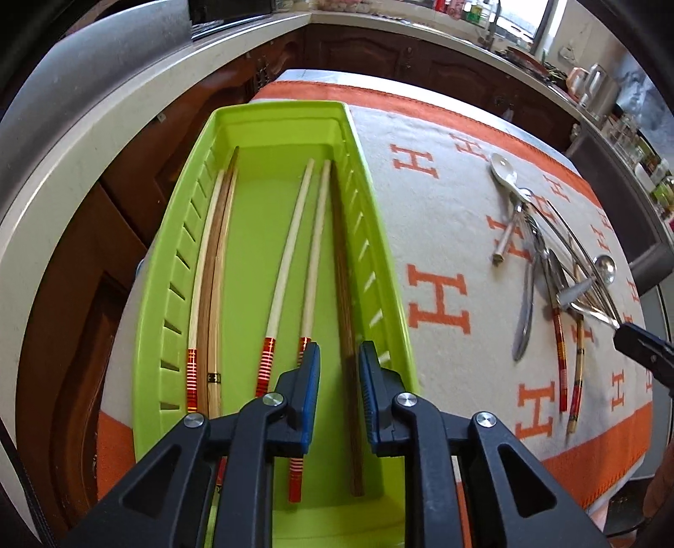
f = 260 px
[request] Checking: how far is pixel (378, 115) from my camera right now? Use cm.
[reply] 26.5
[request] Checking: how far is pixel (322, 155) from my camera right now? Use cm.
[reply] 21.0
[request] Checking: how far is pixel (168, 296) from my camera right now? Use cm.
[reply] 11.6
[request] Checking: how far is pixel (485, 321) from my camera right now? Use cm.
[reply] 15.8
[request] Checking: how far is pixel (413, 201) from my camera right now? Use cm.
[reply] 20.0
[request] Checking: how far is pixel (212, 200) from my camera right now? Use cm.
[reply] 17.5
